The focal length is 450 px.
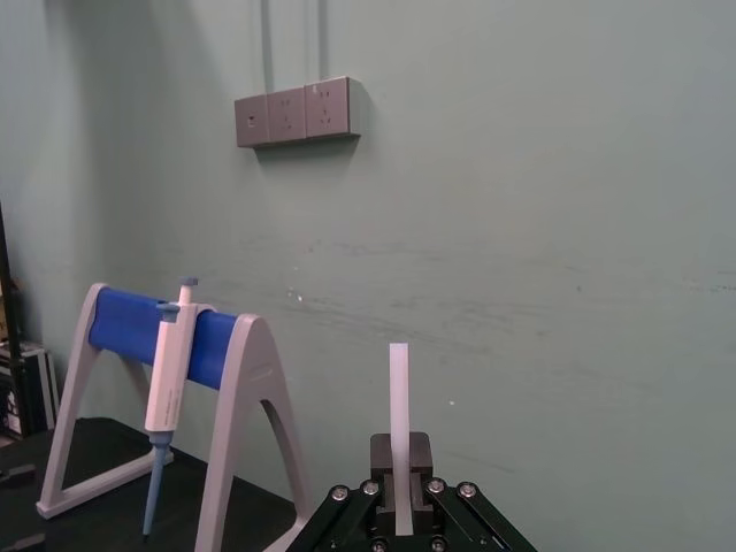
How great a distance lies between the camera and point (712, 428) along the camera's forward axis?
54.1 centimetres

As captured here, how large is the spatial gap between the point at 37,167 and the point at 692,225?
164.4 cm

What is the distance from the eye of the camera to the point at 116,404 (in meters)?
1.373

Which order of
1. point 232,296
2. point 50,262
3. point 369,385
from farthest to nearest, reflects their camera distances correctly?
point 50,262 > point 232,296 > point 369,385

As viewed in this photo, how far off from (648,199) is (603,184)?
54 millimetres

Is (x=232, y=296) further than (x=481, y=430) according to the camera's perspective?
Yes

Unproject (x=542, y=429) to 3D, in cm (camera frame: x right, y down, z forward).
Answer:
(24.6, 21.2, 65.2)

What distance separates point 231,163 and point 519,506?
80.6cm

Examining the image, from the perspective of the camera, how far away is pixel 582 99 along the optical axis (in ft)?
1.853

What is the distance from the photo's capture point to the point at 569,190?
58.8cm

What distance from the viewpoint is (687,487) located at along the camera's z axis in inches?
22.20

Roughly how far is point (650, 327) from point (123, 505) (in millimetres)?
691

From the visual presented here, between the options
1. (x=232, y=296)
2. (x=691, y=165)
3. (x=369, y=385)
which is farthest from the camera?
(x=232, y=296)

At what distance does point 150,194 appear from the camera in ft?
3.517

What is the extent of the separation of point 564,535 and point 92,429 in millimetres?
759

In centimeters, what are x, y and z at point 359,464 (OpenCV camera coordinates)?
(-2.5, 33.9, 84.8)

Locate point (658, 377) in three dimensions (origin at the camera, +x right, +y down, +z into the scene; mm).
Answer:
(359, 118, 564)

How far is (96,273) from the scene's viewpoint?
1261mm

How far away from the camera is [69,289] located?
4.458 ft

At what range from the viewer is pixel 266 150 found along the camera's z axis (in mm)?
857

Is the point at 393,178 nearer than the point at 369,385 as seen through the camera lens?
Yes

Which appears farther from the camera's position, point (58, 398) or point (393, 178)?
point (58, 398)

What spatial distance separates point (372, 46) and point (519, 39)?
232mm
